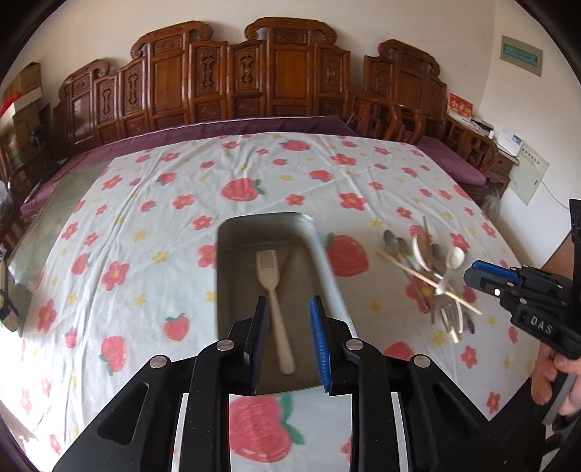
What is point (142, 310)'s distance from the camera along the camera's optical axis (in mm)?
234

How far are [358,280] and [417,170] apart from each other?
46.1 cm

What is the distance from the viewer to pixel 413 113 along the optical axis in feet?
2.327

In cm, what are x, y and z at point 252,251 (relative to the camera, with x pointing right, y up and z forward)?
(-5.2, -0.6, 30.8)

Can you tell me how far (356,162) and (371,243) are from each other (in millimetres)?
285

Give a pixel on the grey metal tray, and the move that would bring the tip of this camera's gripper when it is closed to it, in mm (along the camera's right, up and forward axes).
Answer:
[320,250], offset (35, 31, 130)

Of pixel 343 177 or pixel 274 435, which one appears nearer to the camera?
pixel 274 435

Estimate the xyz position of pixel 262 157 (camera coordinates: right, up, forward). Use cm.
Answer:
(-6.6, 21.4, 50.3)

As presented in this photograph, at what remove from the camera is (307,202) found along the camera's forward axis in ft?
1.288

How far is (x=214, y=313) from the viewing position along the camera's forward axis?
0.806 feet

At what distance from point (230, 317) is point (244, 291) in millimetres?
38

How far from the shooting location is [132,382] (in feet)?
0.167

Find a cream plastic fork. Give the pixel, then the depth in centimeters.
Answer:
(272, 297), 25.7 centimeters

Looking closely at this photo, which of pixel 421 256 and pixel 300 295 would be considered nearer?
pixel 300 295

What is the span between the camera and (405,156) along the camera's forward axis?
0.602 metres

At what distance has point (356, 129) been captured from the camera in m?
1.011

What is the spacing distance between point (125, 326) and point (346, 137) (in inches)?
29.18

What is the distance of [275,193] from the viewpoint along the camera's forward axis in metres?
0.405
